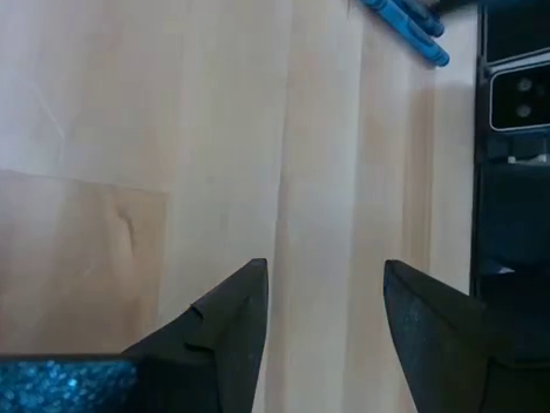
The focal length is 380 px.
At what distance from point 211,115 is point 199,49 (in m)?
0.02

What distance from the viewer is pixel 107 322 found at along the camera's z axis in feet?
0.33

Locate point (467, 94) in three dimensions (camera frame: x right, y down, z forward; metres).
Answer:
(0.137, -0.080, 0.264)

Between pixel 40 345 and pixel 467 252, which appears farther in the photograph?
pixel 467 252

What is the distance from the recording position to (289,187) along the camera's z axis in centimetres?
14.6

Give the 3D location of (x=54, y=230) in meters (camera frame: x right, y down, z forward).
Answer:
(-0.053, 0.006, 0.094)

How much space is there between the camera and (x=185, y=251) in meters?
0.12

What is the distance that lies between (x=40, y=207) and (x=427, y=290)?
0.301ft

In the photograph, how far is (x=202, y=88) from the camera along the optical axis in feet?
0.40

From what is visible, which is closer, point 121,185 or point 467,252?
point 121,185

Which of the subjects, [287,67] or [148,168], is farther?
[287,67]

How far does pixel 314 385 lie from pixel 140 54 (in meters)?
0.14

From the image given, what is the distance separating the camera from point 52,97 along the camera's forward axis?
9.4 centimetres

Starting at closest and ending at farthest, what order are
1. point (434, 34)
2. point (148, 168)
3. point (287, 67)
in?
point (148, 168), point (287, 67), point (434, 34)

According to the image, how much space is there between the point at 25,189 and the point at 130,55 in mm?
45

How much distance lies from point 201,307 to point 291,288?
0.246 ft

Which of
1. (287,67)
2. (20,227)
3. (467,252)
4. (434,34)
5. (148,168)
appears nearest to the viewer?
(20,227)

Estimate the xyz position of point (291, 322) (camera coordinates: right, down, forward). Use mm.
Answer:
(7, 45, 146)

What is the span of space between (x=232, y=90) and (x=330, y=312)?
0.10m

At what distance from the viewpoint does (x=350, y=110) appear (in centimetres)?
17.2

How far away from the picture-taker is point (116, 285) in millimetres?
103

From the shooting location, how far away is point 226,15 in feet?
0.42

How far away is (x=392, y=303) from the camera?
9.7 cm
